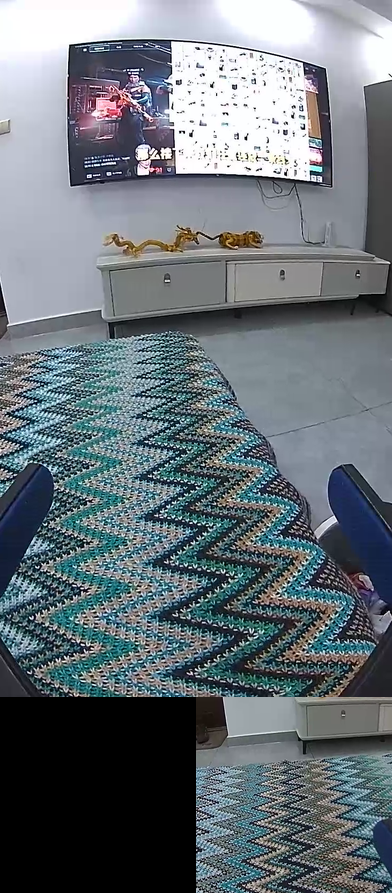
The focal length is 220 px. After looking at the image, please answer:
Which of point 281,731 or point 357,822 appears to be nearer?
point 357,822

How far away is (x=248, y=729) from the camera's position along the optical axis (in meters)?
1.786

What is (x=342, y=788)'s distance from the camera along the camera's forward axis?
1.408ft

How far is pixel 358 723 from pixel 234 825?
147.9 cm

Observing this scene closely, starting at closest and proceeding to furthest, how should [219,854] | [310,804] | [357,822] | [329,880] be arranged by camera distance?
1. [329,880]
2. [219,854]
3. [357,822]
4. [310,804]

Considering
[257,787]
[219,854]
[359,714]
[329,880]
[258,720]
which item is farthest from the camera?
[258,720]

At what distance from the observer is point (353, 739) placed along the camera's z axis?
187.1cm

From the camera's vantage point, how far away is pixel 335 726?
1.568 meters

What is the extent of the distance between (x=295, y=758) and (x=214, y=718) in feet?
3.898

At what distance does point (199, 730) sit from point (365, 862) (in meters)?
2.095

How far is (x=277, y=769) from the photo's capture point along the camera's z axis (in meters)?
0.502

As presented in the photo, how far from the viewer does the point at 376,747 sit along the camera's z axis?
171.9cm

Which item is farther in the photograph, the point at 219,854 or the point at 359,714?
the point at 359,714

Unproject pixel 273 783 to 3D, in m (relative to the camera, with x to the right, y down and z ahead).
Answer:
(-0.041, -0.023, 0.458)

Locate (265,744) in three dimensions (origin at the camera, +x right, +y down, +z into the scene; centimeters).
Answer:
(-24.0, -42.3, 185.0)

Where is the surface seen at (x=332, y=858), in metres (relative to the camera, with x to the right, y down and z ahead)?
(0.052, 0.086, 0.291)

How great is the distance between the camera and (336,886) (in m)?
0.253

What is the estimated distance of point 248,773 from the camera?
496mm

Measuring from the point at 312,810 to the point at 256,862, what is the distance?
0.446 feet

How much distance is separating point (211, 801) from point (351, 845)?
264mm

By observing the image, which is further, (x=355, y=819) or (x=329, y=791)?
(x=329, y=791)

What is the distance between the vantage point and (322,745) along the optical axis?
1.787 m

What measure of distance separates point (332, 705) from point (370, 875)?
142.7 centimetres
